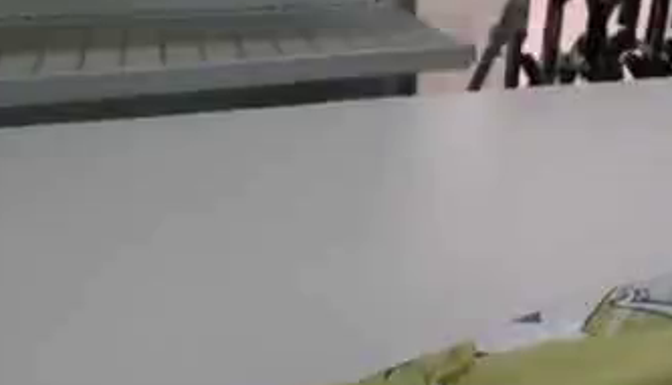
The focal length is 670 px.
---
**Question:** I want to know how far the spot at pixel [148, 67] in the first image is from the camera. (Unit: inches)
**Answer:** 39.0 inches

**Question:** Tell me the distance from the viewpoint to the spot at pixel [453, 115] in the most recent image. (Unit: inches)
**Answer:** 22.9 inches

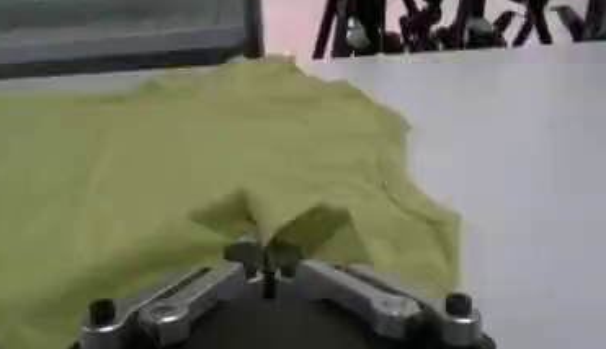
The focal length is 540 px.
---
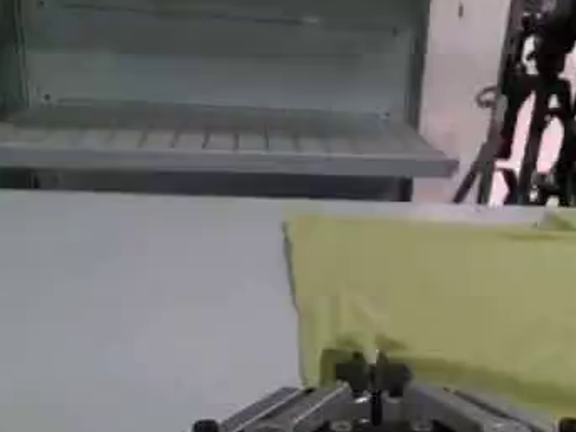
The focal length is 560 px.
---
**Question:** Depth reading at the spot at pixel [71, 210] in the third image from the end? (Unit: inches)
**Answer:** 16.6 inches

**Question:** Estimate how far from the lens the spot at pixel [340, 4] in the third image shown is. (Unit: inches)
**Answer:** 50.7 inches

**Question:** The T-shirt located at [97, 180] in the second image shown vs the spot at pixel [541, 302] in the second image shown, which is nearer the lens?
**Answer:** the spot at pixel [541, 302] in the second image shown

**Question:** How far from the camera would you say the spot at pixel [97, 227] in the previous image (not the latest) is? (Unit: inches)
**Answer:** 13.2 inches

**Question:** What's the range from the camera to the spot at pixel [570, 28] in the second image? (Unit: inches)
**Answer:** 52.4 inches

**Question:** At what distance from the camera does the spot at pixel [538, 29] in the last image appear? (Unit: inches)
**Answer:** 45.4 inches

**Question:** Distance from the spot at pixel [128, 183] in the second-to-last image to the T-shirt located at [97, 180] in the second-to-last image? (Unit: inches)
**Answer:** 1.0 inches

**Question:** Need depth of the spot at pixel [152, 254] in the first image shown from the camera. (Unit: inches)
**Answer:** 14.6 inches

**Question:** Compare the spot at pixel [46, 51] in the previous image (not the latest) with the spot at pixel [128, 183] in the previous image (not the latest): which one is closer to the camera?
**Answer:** the spot at pixel [128, 183] in the previous image (not the latest)

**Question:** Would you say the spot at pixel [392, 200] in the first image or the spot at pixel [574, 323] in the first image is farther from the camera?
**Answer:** the spot at pixel [392, 200] in the first image

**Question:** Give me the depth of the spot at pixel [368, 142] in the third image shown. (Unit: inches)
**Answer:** 45.0 inches

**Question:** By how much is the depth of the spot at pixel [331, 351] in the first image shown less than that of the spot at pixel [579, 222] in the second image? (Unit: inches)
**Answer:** 1.8 inches

